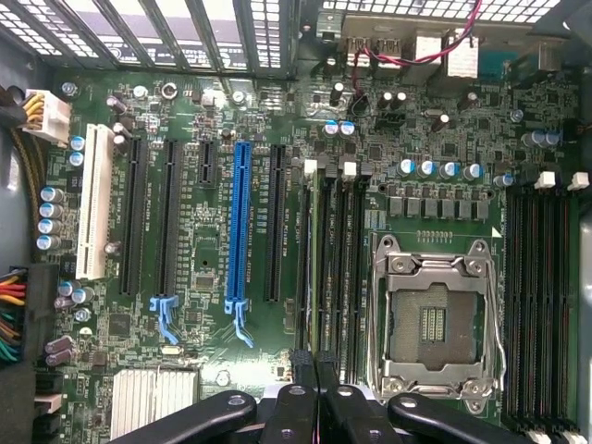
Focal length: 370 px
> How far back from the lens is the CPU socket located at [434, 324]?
approx. 21.3cm
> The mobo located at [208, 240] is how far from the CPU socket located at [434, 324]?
approx. 14.1cm
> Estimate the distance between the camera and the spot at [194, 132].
approx. 21.6cm
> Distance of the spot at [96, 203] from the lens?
approx. 19.8cm
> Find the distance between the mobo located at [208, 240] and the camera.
approx. 21.3cm
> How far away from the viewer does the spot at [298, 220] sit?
approx. 21.6cm
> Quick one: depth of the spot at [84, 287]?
approx. 20.8cm
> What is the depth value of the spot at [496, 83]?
approx. 22.4cm
